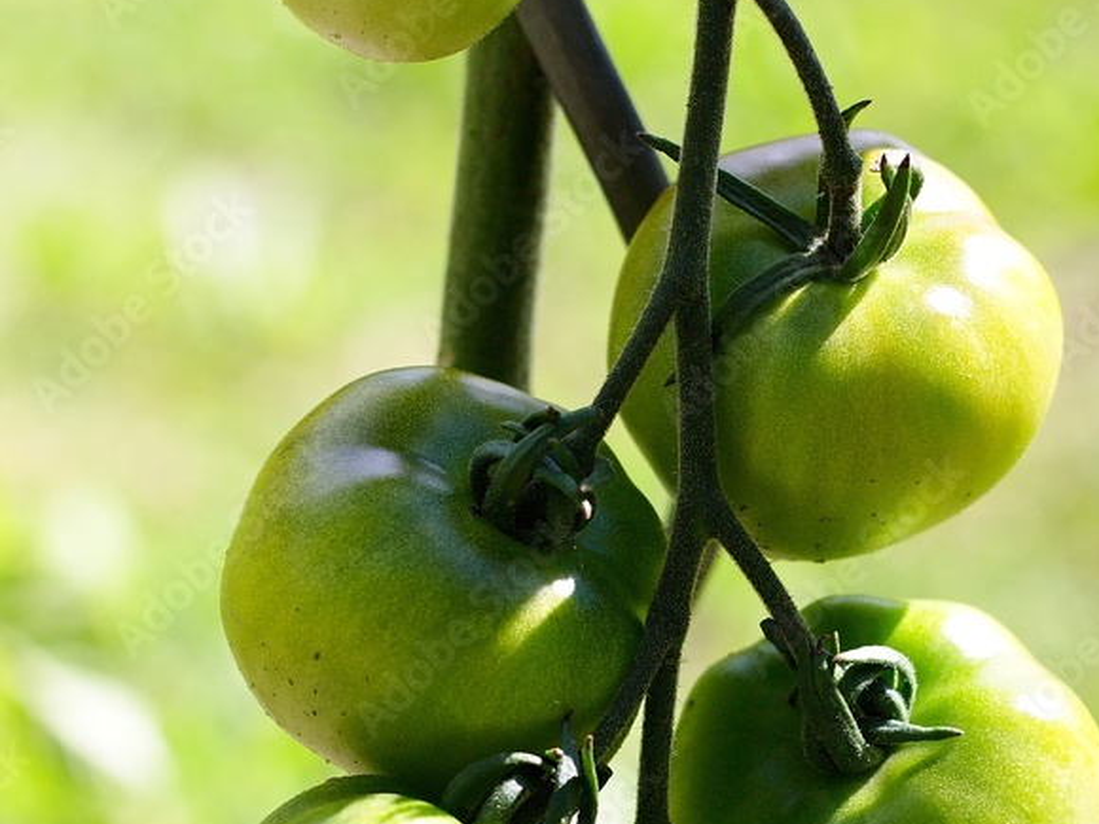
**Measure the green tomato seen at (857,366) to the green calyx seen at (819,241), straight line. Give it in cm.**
roughly 2.3 centimetres

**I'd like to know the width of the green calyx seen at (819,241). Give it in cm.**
My estimate is 3.8 centimetres.

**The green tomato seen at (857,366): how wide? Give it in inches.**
2.6 inches, roughly.

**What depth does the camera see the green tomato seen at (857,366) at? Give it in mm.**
Depth: 470 millimetres.

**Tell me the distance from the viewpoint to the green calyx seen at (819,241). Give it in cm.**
I'd say 47.9 centimetres.

